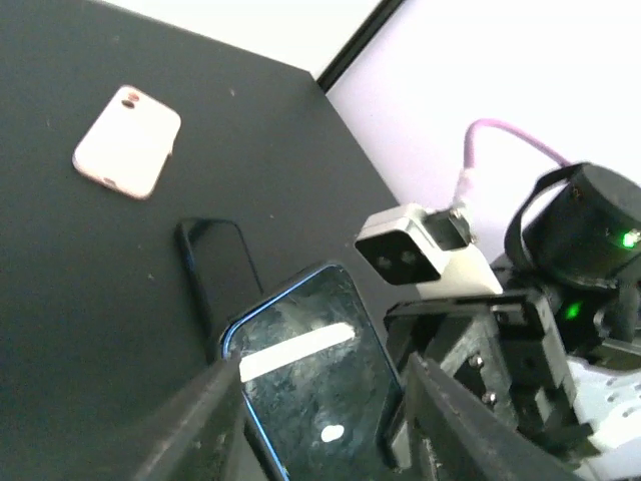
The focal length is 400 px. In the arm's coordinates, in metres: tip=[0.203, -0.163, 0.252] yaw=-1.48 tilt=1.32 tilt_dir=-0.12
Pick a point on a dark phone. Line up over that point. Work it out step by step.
Dark phone: at (218, 265)
Spot straight below the gripper: below the picture
Error right in the picture ≈ 0.044 m
Error up in the picture ≈ 0.227 m
Picture right, in the arm's axes = (cos(yaw), sin(yaw)) = (cos(-1.48), sin(-1.48)) = (0.091, -0.996)
Picture up, in the arm's axes = (-sin(yaw), cos(yaw)) = (0.996, 0.091)
Move = error right × picture right + error up × picture up = 0.044 × (0.091, -0.996) + 0.227 × (0.996, 0.091) = (0.230, -0.023) m
Target = tip + move = (0.203, -0.163) + (0.230, -0.023) = (0.433, -0.186) m
Length of the move = √(0.230² + (-0.023)²) = 0.231 m
Lined up to begin with (within 0.02 m)? 0.231 ≥ 0.02, so no
